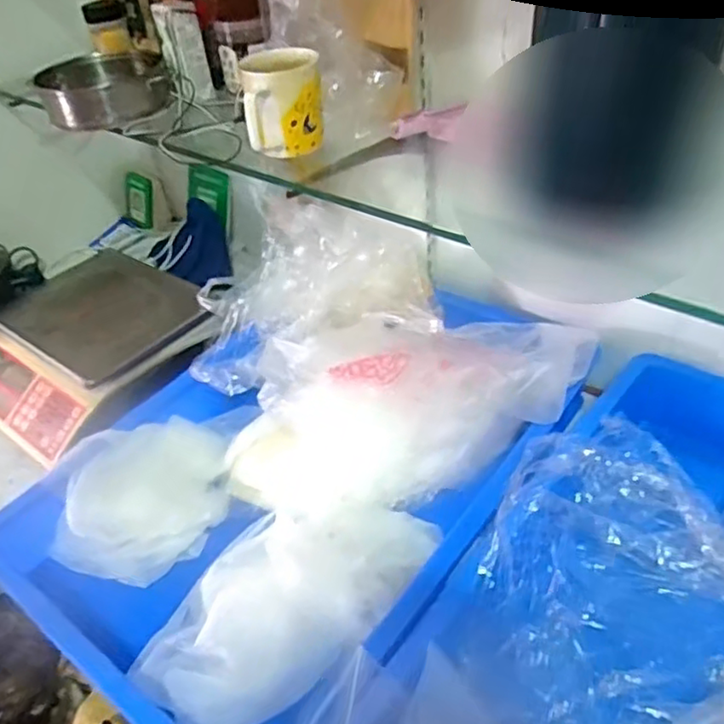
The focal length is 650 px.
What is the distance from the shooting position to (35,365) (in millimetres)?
866

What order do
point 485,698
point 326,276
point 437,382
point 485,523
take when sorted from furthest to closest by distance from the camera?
point 326,276 → point 437,382 → point 485,523 → point 485,698

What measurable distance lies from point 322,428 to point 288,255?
0.896ft

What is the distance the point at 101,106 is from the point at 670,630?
87.3 cm

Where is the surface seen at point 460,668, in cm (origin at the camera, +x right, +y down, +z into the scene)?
(7.9, 24.6, 51.9)

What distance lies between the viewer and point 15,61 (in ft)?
3.814

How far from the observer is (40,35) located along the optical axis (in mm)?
1168

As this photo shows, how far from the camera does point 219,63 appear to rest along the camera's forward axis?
85.8 centimetres

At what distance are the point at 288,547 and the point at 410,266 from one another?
0.387 m

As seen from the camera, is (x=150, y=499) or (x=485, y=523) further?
(x=150, y=499)

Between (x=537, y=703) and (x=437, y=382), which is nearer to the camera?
(x=537, y=703)

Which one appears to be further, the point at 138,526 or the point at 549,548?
the point at 138,526

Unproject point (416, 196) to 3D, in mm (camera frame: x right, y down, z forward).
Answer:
(71, -214, 837)

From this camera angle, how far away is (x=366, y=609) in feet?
1.874

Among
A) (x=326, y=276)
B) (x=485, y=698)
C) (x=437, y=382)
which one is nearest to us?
(x=485, y=698)

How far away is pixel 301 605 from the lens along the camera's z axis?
0.566 meters

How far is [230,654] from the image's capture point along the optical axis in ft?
1.825

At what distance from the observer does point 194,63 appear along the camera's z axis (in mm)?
853

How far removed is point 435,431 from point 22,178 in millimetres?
1022

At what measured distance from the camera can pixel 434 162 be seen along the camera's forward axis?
81.4 centimetres

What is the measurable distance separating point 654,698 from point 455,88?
64.9 cm

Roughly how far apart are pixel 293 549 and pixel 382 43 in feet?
1.749

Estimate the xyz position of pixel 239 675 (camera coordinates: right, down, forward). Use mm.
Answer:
(-105, 269, 554)
